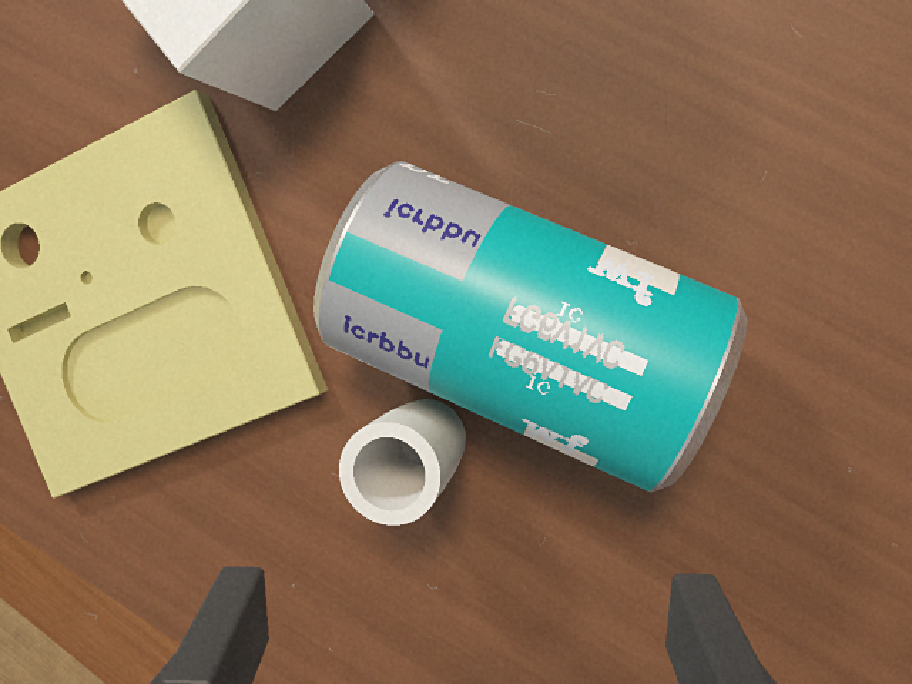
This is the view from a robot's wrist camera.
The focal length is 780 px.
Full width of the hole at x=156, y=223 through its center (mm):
16
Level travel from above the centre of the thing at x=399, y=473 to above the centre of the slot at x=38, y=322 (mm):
167
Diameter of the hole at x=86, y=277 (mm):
5
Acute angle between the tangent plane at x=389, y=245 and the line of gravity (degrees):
73
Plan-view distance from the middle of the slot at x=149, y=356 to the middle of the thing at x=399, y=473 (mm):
115
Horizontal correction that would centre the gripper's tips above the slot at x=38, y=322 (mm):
215
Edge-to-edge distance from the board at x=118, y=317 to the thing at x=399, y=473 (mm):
28
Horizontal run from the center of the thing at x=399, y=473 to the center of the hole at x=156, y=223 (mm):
133
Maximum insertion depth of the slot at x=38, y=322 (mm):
7
